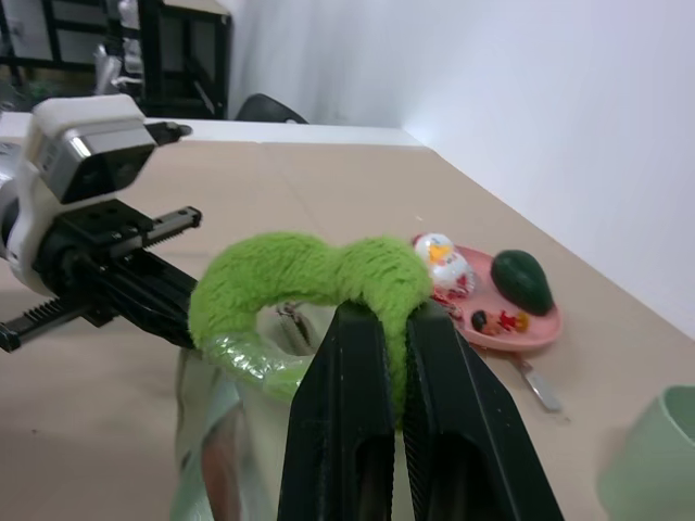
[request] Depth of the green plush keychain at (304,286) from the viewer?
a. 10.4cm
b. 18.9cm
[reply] a.
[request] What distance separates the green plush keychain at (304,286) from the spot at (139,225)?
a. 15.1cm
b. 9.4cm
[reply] a.
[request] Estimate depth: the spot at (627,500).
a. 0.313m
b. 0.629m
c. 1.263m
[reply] a.
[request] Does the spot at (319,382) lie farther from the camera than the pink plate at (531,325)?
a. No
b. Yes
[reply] a.
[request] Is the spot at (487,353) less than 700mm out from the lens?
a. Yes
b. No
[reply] a.
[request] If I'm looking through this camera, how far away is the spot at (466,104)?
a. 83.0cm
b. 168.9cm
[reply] a.
